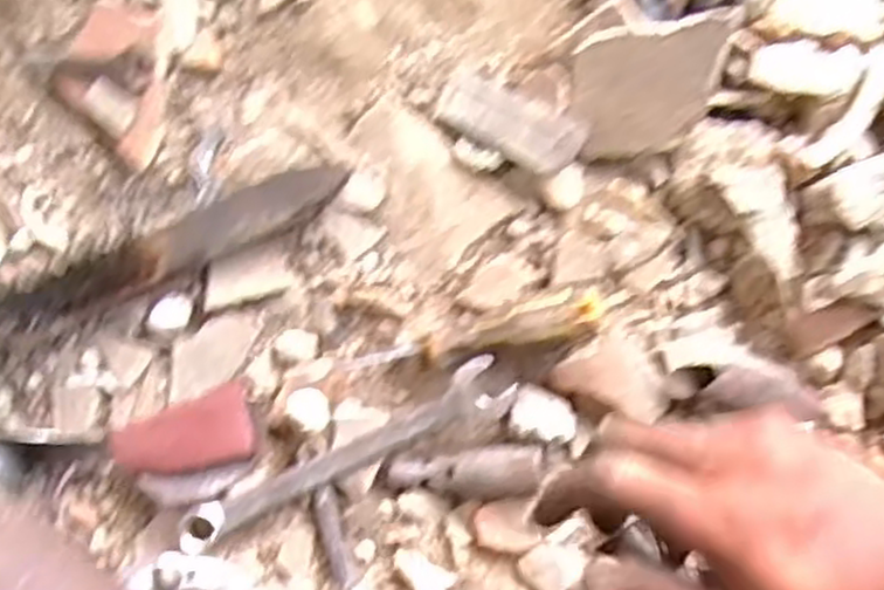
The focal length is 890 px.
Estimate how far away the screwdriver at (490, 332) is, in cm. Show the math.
Edge pixels: (340, 369), (600, 295)
Real span parallel to the image plane ≈ 15.4 cm
Span in pixels = √((600 - 340)² + (369 - 295)²) = 270 px
Distance = focal length × real span / span in pixels = 890 × 15.4 / 270 = 50.8 cm
